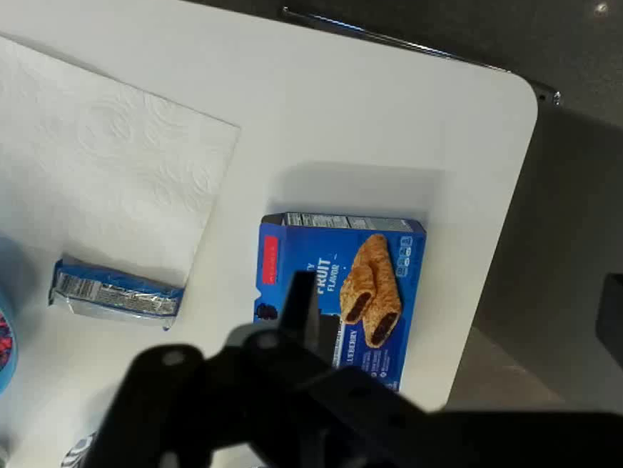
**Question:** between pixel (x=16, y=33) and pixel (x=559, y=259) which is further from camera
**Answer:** pixel (x=559, y=259)

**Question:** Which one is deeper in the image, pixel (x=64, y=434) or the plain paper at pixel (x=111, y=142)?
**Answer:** pixel (x=64, y=434)

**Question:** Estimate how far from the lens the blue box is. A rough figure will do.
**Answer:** ~0.53 m

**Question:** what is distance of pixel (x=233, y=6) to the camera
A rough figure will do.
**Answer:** ~1.15 m

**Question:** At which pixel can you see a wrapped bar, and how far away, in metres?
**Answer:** (x=115, y=292), 0.54 m

